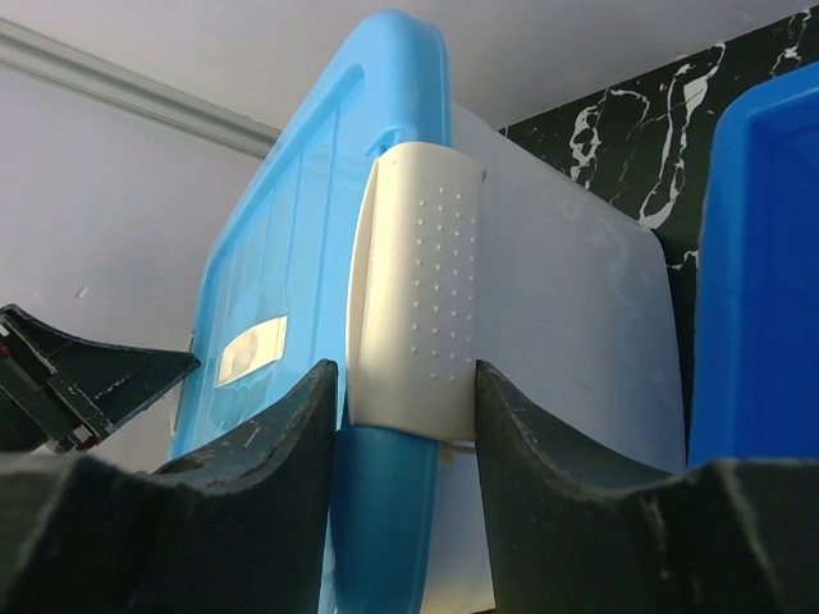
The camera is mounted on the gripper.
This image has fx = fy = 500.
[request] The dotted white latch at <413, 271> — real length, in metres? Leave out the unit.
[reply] 0.079
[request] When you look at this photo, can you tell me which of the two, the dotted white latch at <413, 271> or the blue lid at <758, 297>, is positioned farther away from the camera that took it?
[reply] blue lid
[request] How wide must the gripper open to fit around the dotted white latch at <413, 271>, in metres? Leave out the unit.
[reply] 0.034
